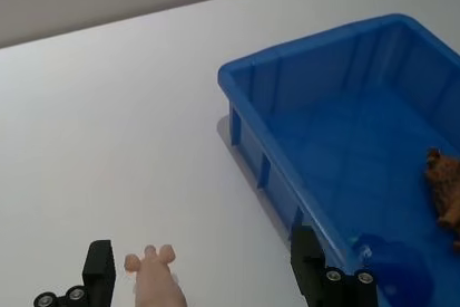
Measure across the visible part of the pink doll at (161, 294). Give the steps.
Actual span ~ 2.5 cm
Opposite edges: (135, 302), (180, 289)
Span in pixels = sqrt((180 - 135)**2 + (302 - 289)**2) = 47 px
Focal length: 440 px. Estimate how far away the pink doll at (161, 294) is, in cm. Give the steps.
Depth = focal length * actual span / span in pixels = 440 * 2.5 / 47 = 23.4 cm
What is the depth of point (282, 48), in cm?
33.8
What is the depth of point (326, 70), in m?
0.365
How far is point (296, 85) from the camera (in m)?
0.363
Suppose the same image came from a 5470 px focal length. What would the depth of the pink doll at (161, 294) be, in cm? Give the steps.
Depth = focal length * actual span / span in pixels = 5470 * 2.5 / 47 = 291.0 cm
